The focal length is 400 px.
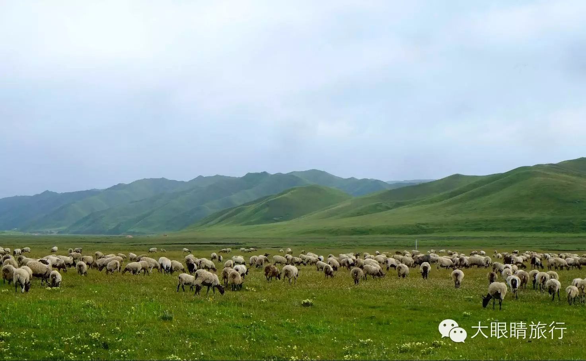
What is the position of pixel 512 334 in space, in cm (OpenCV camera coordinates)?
(849, 596, 1542)

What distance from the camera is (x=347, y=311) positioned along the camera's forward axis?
1867 cm

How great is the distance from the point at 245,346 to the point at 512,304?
1508 cm

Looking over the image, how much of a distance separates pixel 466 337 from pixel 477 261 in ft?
98.0

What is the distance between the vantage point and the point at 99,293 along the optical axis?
21203 millimetres

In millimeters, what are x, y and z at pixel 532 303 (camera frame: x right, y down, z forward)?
(12821, 6581, 21312)

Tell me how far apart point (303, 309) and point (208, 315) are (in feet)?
14.7

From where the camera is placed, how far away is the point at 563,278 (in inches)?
1234

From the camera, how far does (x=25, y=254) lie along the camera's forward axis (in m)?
49.4

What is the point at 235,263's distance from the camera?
1578 inches

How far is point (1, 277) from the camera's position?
2716cm

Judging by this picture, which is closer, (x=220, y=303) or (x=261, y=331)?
(x=261, y=331)

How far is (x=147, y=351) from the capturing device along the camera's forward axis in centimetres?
1250

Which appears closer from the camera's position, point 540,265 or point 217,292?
point 217,292

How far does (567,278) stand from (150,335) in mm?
31752

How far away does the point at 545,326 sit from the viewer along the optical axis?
16422mm

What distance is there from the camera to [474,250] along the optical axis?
65812 millimetres

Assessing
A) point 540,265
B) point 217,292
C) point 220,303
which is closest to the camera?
point 220,303

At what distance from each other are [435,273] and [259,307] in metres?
22.4

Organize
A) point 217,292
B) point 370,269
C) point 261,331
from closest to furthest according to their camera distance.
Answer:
point 261,331
point 217,292
point 370,269

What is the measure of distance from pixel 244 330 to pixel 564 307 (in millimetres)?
16461

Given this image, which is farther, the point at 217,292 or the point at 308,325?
the point at 217,292

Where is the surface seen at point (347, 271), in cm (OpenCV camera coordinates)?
(499, 844, 3672)
